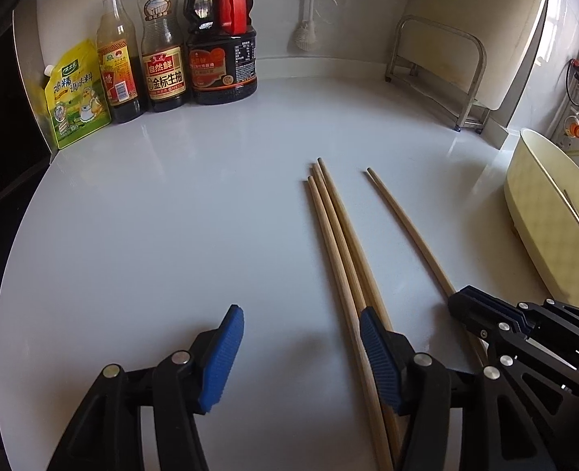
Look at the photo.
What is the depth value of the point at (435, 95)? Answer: 13.8 inches
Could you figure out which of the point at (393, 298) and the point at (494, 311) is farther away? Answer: The point at (393, 298)
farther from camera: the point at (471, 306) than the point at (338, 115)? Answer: No
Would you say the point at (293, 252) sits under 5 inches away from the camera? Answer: No
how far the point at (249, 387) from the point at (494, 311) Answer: 5.7 inches
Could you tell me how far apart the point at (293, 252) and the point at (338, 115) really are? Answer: 8.7 inches
